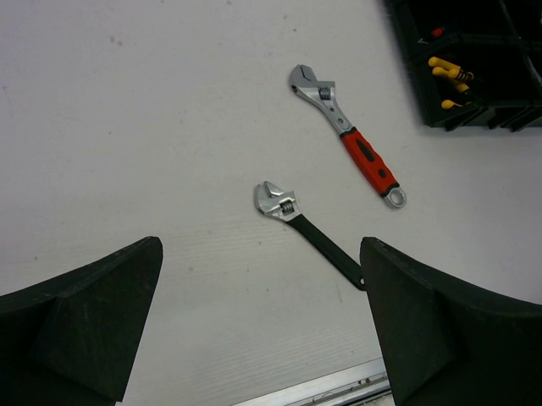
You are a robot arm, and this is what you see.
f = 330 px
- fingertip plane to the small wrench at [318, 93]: 34.8 centimeters
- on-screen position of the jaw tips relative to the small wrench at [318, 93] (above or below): Below
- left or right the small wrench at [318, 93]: Right
